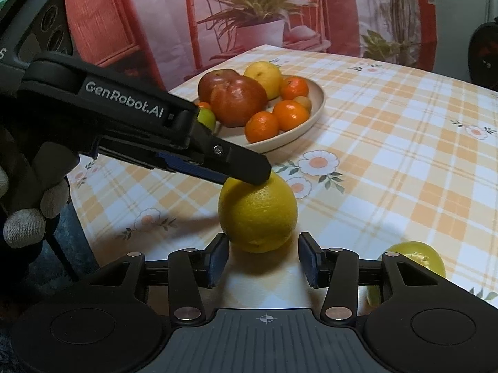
Pick the bigger one in real life: the lemon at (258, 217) or the small orange at (262, 126).

The lemon

Moving the lemon toward the green fruit at (417, 252): is that a move to the left or to the right in this view?

Right

If the small orange at (262, 126) stays put, does the lemon need a nudge closer to the camera or farther from the camera to meet it?

Farther

Which way along the image's horizontal axis does the green fruit at (417, 252) need to go to meet the yellow fruit at (266, 73)? Reply with left or right.

Left

Starting at the yellow fruit at (266, 73) in the picture, would you move down or up to reach the lemon?

Down

Moving the small orange at (262, 126) so it sits at the green fruit at (417, 252): farther from the camera, or closer to the camera?

Closer

